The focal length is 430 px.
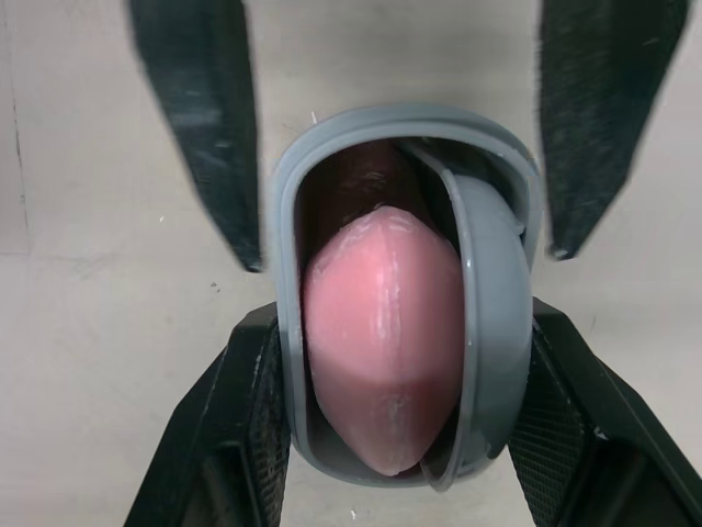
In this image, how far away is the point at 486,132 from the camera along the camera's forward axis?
0.219 ft

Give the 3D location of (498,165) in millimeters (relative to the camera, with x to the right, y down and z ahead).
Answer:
(25, -16, 72)

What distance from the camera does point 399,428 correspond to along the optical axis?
6.3 cm

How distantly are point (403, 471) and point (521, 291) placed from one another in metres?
0.04

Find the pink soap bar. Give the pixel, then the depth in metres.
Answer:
[381,318], 0.059 metres

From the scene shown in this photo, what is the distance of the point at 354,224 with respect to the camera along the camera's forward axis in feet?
0.22

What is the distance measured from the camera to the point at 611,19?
6.0 centimetres

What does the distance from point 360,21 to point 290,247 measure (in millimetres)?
132

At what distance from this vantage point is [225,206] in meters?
0.06

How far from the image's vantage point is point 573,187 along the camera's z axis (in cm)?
6.6

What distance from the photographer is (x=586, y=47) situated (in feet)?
0.20

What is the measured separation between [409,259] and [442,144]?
23 mm

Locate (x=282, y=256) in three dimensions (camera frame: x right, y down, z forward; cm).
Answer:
(-1.1, -0.1, 6.8)

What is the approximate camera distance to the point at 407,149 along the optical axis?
0.07m

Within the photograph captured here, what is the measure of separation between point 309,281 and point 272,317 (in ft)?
0.04
